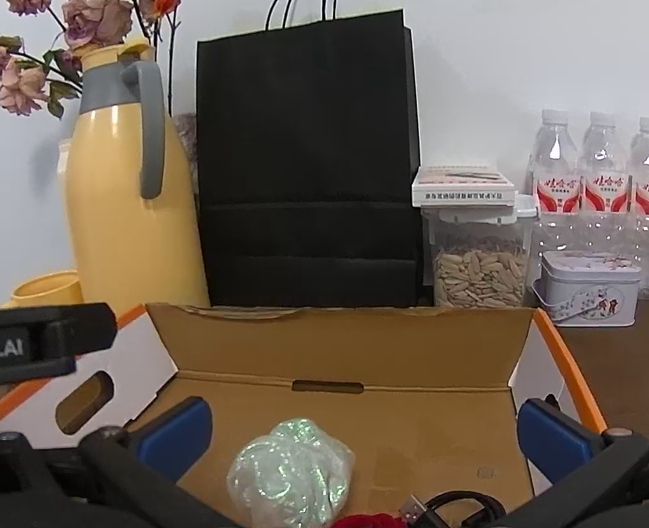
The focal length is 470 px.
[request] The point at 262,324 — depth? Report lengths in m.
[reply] about 0.379 m
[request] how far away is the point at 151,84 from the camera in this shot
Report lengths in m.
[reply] about 0.371 m
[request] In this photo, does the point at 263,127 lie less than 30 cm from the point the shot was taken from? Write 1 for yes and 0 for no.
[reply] 0
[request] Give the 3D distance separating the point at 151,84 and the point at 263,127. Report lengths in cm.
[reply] about 16.5 cm
